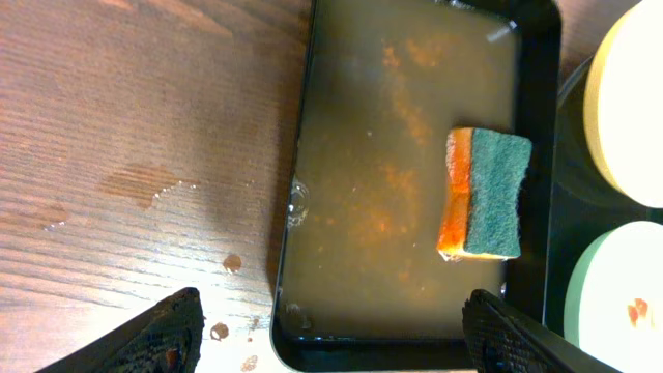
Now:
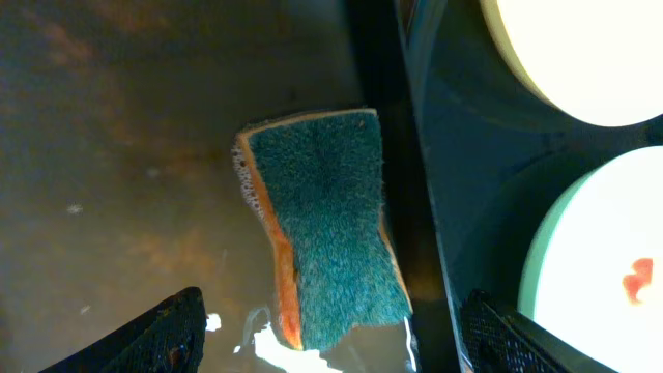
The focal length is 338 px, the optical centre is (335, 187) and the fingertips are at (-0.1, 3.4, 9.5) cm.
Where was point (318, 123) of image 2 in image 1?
[502, 136]
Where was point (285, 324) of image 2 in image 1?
[445, 239]
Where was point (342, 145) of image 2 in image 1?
[511, 151]
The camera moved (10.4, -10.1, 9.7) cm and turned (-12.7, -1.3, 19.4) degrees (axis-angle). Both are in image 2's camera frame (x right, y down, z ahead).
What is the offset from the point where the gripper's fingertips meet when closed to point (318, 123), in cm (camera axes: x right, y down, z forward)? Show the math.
In image 1: (502, 136)
Lens distortion: small
Without the rotation = (502, 136) rotated by (12.7, 1.3, -19.4) degrees = (483, -5)
Shift in x = 483 - 318 = 165 px
Pixels from centre = 483 - 335 = 148 px
Depth = (focal length × move right - pixels from centre × move ahead) / shift = (338 × 10.4 - 148 × 9.7) / 165 = (3515.2 - 1435.6) / 165 = 2079.6 / 165 = 12.6 cm
Right of the camera = (x - centre x) × depth / focal length = (318 - 335) × 12.6 / 338 = -0.6 cm
Down from the camera = (y - centre y) × depth / focal length = (123 - 187) × 12.6 / 338 = -2.4 cm
Offset = (right, down, depth) - fingertips = (-0.6, -2.4, 12.6) - (-0.1, 3.4, 9.5) = (-0.5, -5.8, 3.1) cm
If I closed now, would that point be between the fingertips? no
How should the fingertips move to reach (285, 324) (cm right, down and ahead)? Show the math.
In image 1: (445, 239)
Lens distortion: small
Without the rotation = (445, 239) rotated by (12.7, 1.3, -19.4) degrees = (452, 124)
Shift in y = 124 - 324 = -200 px
Pixels from centre = 124 - 187 = -63 px
Depth = (focal length × move down - pixels from centre × move ahead) / shift = (338 × (-10.1) - (-63) × 9.7) / (-200) = (-3413.8 - (-611.1)) / (-200) = -2802.7 / (-200) = 14.0 cm
Right of the camera = (x - centre x) × depth / focal length = (285 - 335) × 14.0 / 338 = -2.1 cm
Down from the camera = (y - centre y) × depth / focal length = (324 - 187) × 14.0 / 338 = 5.7 cm
Offset = (right, down, depth) - fingertips = (-2.1, 5.7, 14.0) - (-0.1, 3.4, 9.5) = (-2.0, 2.3, 4.5) cm
If I closed now, would that point be between the fingertips? no
